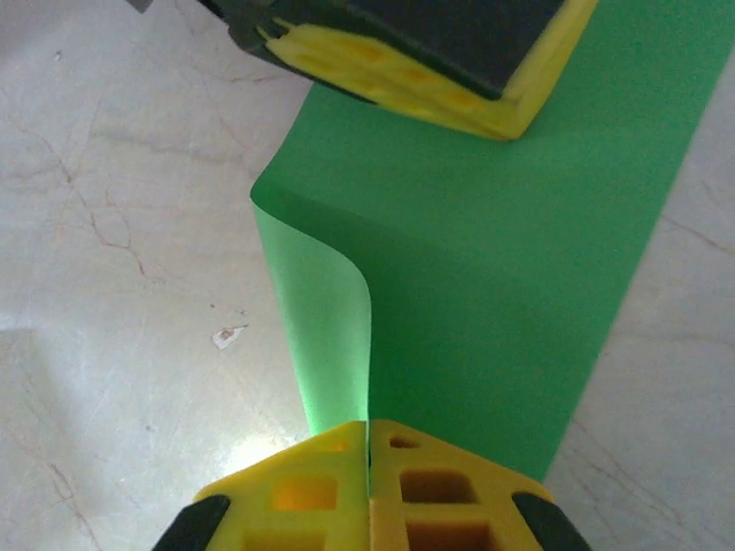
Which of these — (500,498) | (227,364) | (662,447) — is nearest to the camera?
(500,498)

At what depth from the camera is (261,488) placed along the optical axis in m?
0.07

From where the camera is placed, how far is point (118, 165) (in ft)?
0.50

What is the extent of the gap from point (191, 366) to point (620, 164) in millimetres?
124

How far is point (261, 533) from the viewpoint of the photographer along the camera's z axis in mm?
58

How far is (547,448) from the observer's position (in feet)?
0.32

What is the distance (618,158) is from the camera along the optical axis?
0.10 m

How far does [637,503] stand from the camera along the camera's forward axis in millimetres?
92

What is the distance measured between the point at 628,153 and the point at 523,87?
0.147 ft

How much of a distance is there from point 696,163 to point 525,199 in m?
0.04

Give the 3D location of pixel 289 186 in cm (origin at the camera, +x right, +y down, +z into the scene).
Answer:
(-2.1, -2.6, 13.0)

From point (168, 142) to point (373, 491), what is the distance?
0.13m

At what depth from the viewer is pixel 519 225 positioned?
4.26 inches

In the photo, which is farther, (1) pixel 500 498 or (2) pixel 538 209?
(2) pixel 538 209

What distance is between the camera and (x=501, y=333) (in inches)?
4.15

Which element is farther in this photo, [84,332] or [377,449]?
[84,332]

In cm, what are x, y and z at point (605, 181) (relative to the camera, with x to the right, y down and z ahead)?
(5.7, -2.2, 10.4)

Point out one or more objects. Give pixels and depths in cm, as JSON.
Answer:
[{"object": "paper", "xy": [493, 276], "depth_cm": 10.8}]
